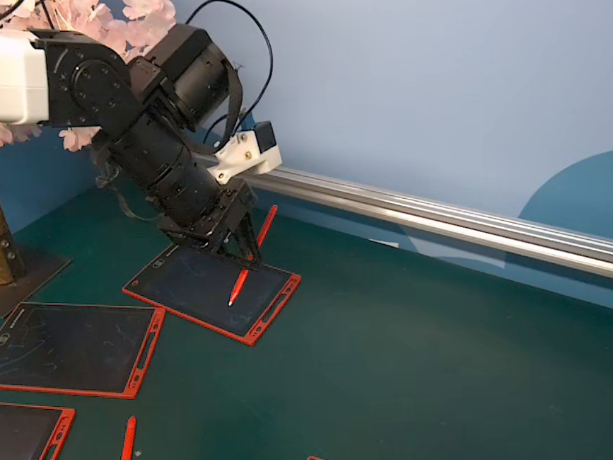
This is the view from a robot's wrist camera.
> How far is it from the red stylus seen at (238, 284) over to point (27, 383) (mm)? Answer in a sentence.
The straight-line distance between the red stylus seen at (238, 284) and point (27, 383) is 310 mm.
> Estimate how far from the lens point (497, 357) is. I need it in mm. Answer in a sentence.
Point (497, 357) lies at roughly 598 mm from the camera.
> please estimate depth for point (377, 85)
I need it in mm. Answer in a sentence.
From the viewpoint of this photo, point (377, 85) is 692 mm away.
